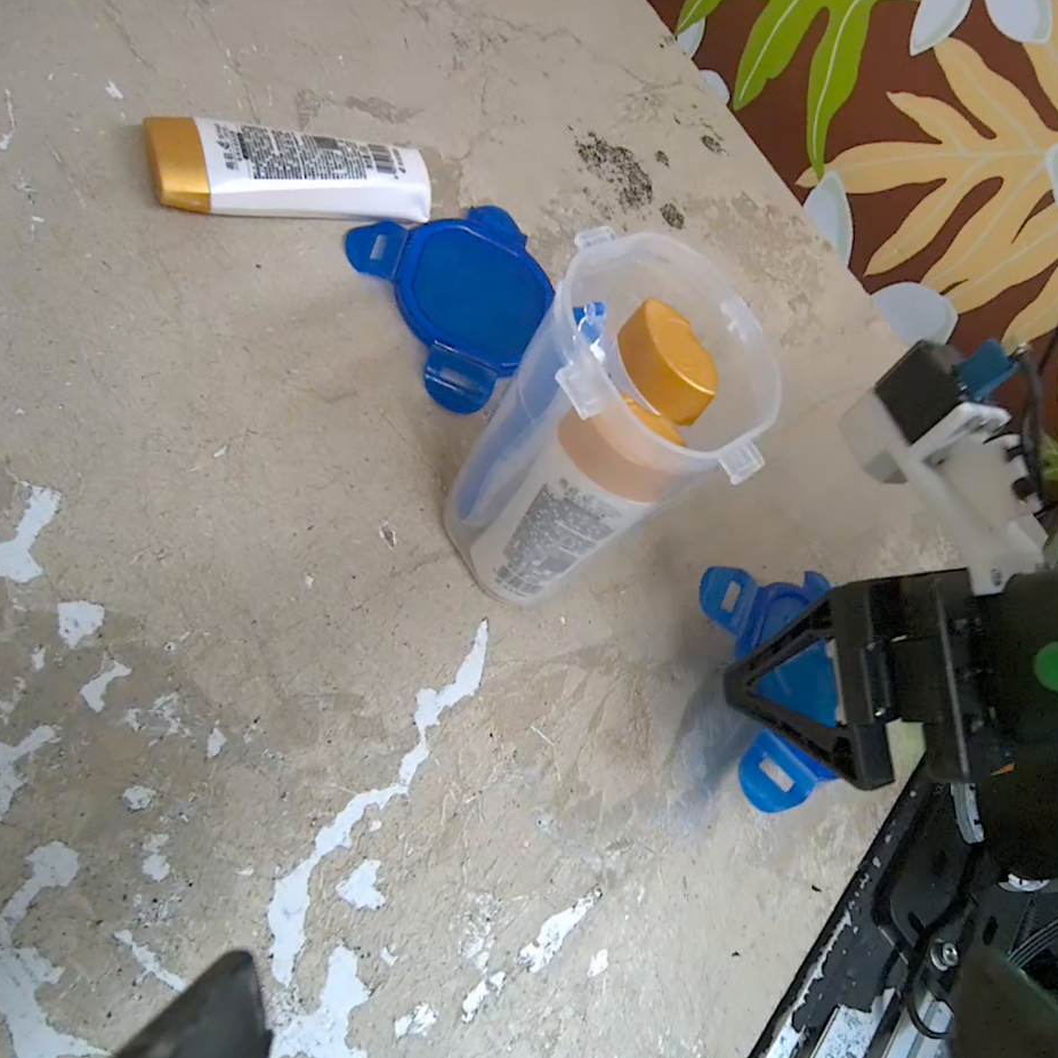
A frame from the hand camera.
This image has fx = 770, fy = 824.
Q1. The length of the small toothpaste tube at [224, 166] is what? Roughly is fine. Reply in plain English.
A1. My estimate is 12 centimeters.

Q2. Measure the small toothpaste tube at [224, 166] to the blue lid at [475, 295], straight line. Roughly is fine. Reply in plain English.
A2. approx 12 centimeters

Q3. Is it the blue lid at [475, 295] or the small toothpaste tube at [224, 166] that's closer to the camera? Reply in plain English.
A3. Closer: the small toothpaste tube

